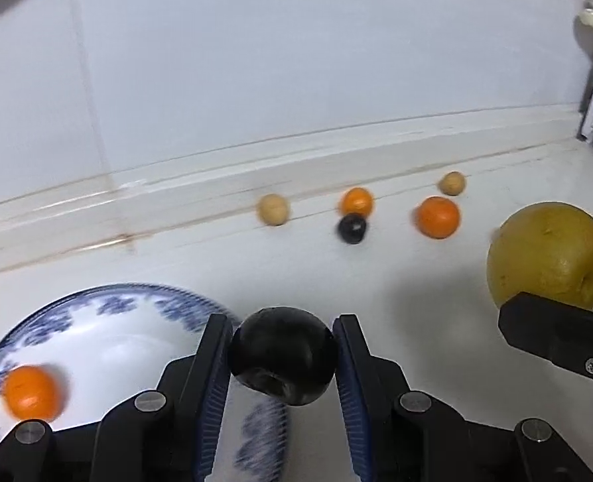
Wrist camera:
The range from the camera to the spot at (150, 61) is 27.9cm.
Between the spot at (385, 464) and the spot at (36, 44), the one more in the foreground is the spot at (385, 464).
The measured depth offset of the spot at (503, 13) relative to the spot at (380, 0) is 5.8cm.
